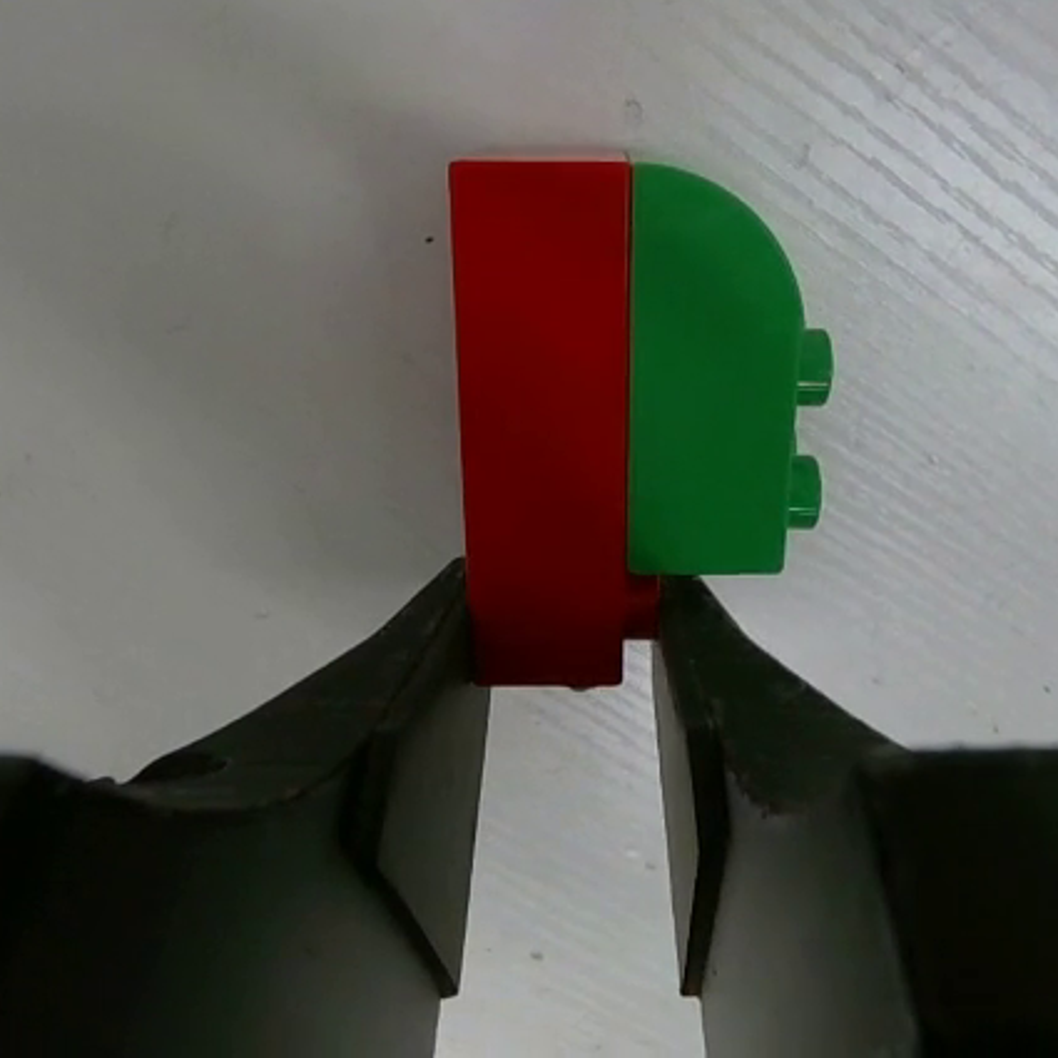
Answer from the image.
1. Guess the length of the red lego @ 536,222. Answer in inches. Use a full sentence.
The estimate for the length of the red lego @ 536,222 is 2.5 in.
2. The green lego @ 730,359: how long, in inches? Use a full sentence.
The span of the green lego @ 730,359 along its longest direction is 1.7 in.
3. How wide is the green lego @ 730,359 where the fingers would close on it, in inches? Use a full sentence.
To fit around the green lego @ 730,359, the fingers should spread 1.0 in.
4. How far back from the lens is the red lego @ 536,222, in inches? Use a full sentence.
The estimated depth of the red lego @ 536,222 from the camera is 4.1 in.
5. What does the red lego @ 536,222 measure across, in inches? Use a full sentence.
Measured across, the red lego @ 536,222 comes to 0.7 in.
